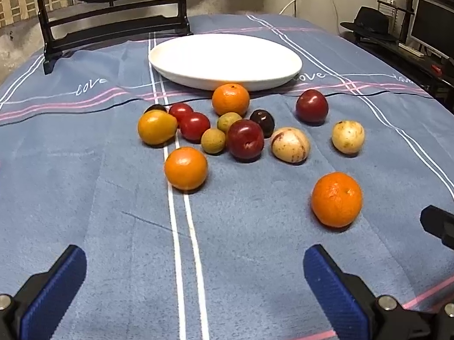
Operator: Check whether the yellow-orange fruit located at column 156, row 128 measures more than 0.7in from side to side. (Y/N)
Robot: Y.
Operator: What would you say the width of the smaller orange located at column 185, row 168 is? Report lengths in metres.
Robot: 0.037m.
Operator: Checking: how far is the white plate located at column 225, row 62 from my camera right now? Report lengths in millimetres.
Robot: 445mm.
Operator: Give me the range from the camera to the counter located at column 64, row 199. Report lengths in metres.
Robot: 0.230m.
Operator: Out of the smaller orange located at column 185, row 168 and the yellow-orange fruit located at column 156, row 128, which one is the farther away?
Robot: The yellow-orange fruit.
